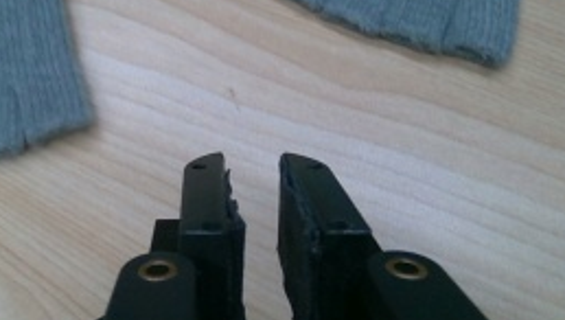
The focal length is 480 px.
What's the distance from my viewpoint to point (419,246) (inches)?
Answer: Approximately 6.2 inches
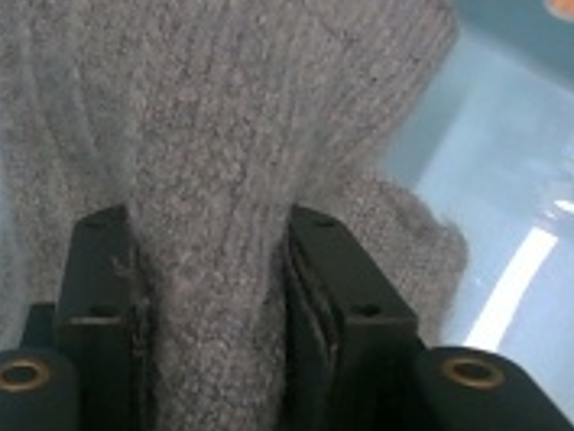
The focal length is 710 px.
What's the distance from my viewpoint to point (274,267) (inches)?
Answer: Approximately 3.9 inches
